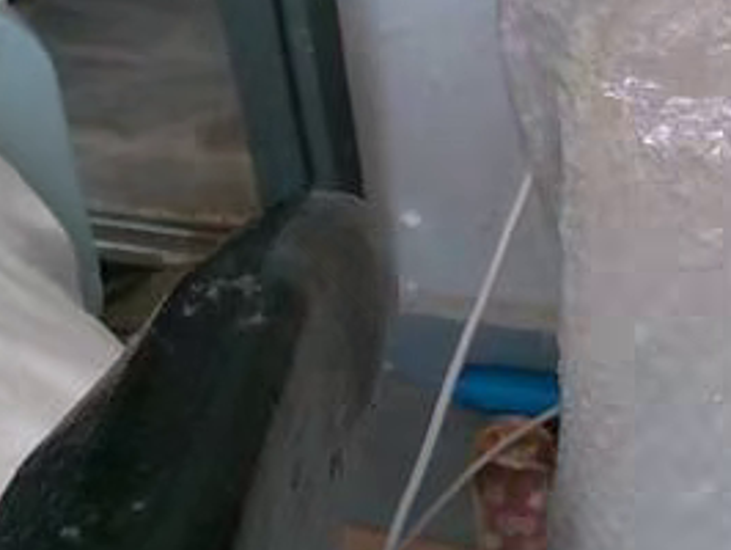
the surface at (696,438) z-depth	0.279 metres.
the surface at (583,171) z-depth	0.260 metres.
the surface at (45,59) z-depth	0.522 metres.
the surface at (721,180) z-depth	0.232 metres.
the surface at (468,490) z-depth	1.014 metres.
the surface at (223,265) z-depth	0.082 metres.
